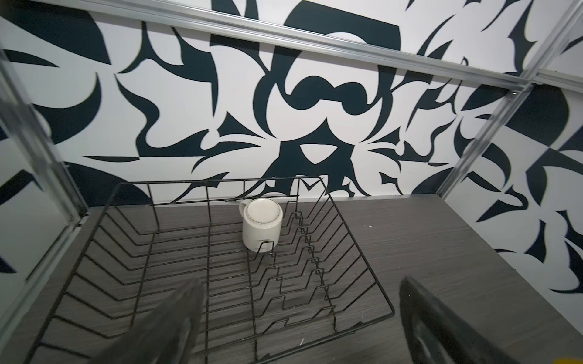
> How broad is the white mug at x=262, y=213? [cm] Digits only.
8.0
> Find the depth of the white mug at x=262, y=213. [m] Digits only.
0.434
